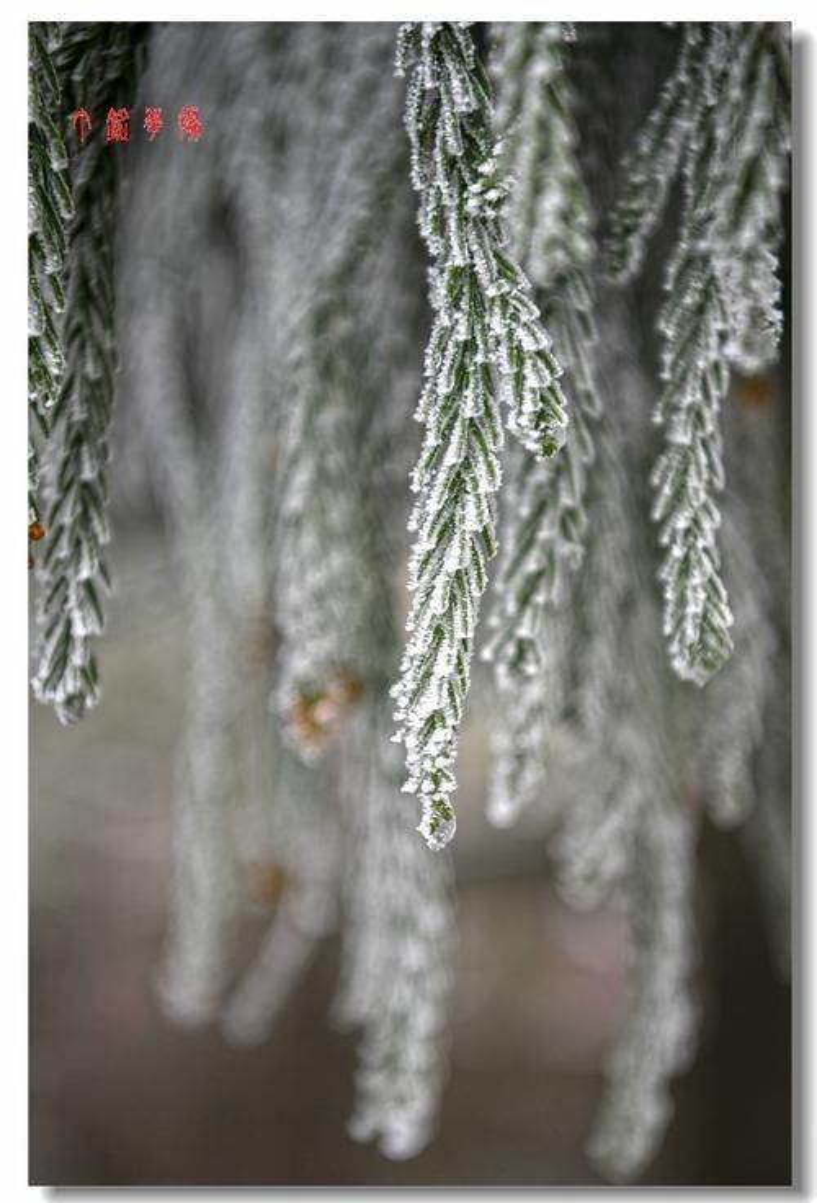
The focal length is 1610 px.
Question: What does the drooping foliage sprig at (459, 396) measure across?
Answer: About 27 millimetres

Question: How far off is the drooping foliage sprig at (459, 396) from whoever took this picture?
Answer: About 319 millimetres

